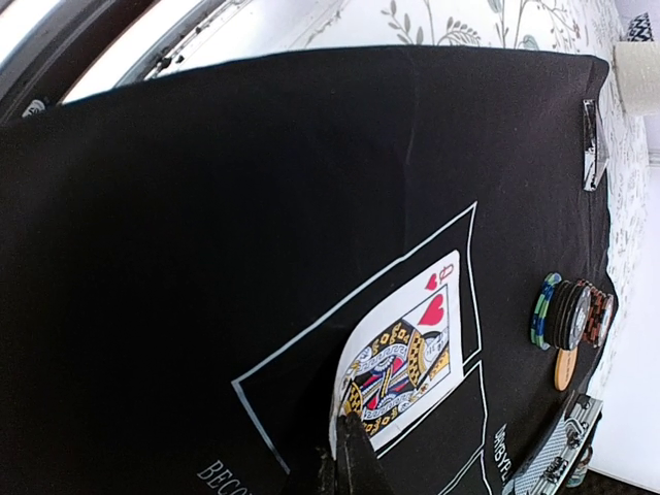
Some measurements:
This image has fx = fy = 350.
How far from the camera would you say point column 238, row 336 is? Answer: 65 millimeters
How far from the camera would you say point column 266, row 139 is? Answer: 61 millimeters
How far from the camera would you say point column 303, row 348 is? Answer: 77 millimeters
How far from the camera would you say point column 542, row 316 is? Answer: 166 millimeters
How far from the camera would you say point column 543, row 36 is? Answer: 160 millimeters
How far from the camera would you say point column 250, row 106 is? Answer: 57 millimeters
